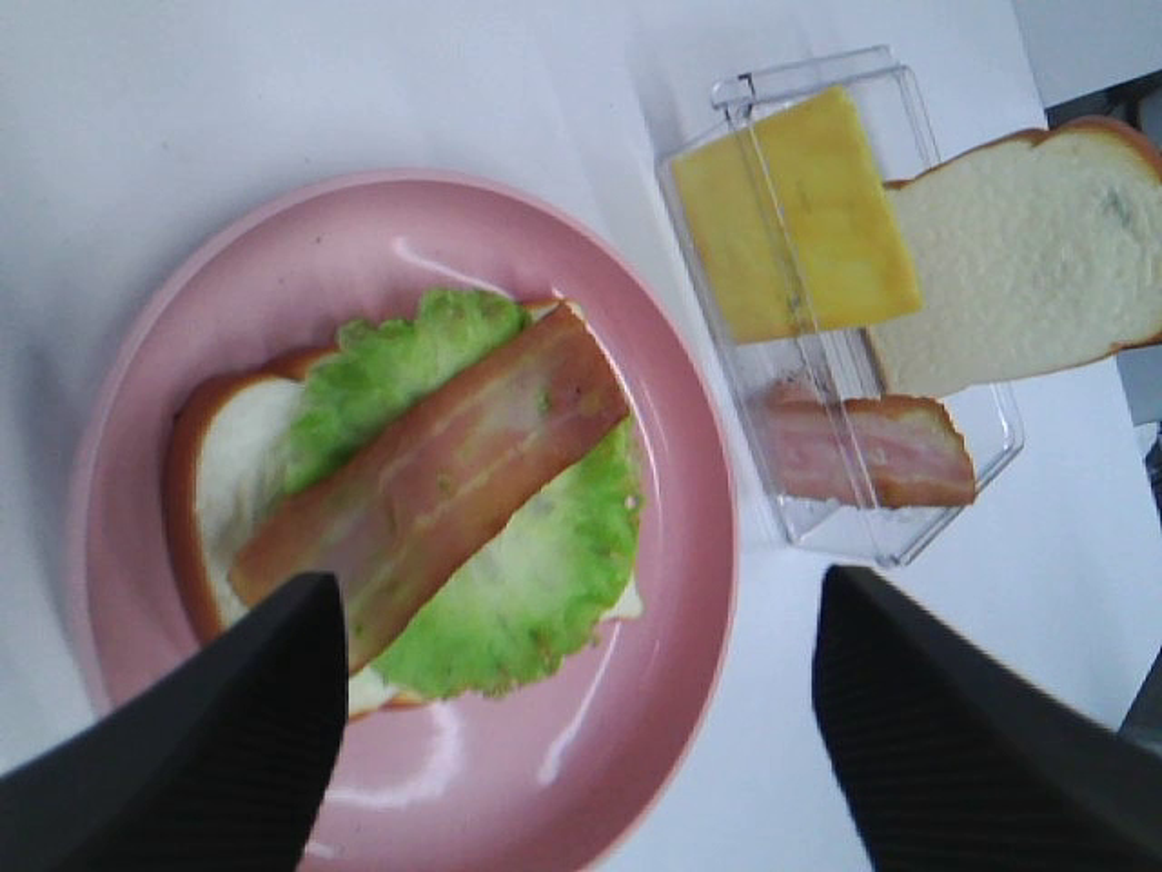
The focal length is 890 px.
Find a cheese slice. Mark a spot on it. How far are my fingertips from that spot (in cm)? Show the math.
Where the fingertips would meet: pixel (577, 632), depth ≈ 12.1 cm
Cheese slice: pixel (857, 267), depth ≈ 30.7 cm
Ahead = object depth - fingertip depth = 30.7 - 12.1 = 18.6 cm
Right of the fingertips ≈ 9.6 cm
Down from the fingertips ≈ -7.6 cm
Straight-line distance = sqrt(ahead^2 + right^2 + down^2) = sqrt(18.6^2 + 9.6^2 + (-7.6)^2) = 22.3 cm
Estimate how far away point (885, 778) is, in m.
0.100
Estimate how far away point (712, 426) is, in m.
0.311
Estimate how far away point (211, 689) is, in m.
0.087
